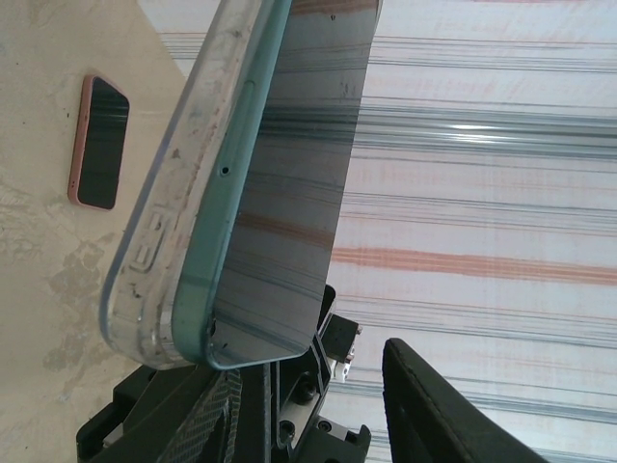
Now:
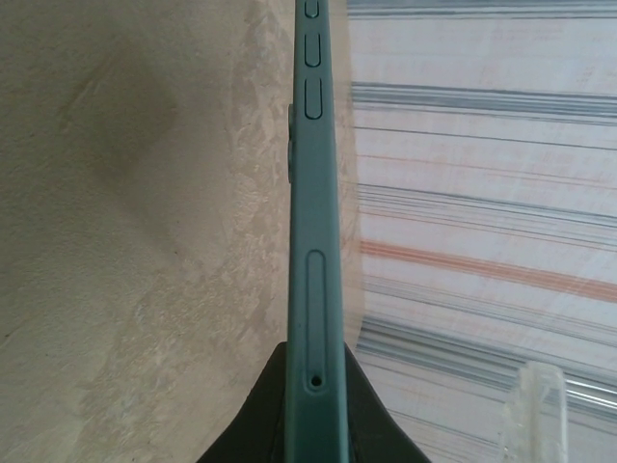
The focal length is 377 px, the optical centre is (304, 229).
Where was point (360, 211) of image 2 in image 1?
out of view
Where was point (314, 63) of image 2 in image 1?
moved
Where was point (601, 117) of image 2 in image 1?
out of view
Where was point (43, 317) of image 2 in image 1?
out of view
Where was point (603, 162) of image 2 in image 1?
out of view
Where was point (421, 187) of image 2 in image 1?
out of view
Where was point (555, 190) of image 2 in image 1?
out of view
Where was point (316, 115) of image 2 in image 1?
moved
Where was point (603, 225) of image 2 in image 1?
out of view
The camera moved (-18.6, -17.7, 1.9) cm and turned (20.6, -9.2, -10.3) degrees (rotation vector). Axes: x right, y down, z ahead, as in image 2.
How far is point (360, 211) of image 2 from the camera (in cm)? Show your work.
Same point in image 1: out of view, so can't triangulate
Depth by eye ≈ 50.3 cm
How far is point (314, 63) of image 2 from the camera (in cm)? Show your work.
Same point in image 1: it moved, so can't triangulate
Depth by eye ≈ 9.2 cm
